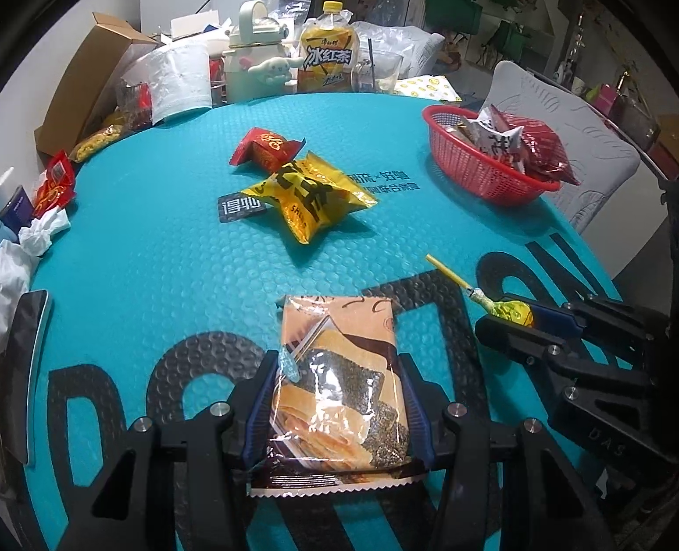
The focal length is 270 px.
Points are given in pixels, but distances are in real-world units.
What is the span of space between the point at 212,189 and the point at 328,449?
0.221 metres

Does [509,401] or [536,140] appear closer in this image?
[509,401]

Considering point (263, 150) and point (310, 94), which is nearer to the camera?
point (263, 150)

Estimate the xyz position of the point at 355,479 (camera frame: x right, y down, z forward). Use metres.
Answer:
(0.006, 0.072, 0.075)

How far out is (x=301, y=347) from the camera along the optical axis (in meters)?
0.114

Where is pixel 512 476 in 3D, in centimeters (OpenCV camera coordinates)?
(5.4, 6.1, 5.2)

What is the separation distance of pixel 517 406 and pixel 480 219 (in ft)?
0.573

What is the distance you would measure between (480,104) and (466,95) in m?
0.138

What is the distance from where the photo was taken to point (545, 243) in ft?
0.754

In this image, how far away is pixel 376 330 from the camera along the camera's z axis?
4.91 inches

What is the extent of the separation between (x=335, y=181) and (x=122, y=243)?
0.181m

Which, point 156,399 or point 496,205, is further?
point 496,205

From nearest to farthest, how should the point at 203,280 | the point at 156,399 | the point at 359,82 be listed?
the point at 156,399 < the point at 203,280 < the point at 359,82

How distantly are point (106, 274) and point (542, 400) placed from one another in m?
0.282

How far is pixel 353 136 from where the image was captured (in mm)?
294

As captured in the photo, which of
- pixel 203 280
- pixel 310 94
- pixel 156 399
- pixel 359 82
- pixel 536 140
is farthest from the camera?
pixel 359 82

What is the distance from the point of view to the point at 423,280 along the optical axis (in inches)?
6.99

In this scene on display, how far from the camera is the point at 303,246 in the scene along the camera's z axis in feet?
0.601

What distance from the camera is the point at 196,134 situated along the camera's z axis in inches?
10.45

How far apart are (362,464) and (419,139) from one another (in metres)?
0.361

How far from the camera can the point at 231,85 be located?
312mm

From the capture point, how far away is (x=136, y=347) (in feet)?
0.406

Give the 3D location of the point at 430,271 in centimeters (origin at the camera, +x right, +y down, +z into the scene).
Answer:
(6.4, -0.3, 18.3)
